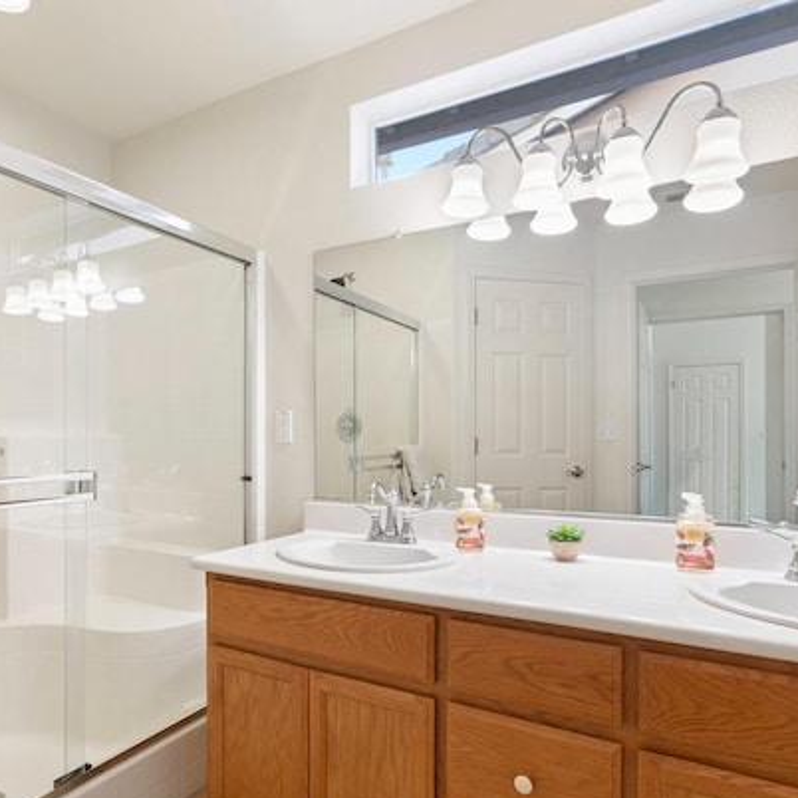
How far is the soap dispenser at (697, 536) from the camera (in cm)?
148.5
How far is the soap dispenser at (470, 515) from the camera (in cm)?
178.3
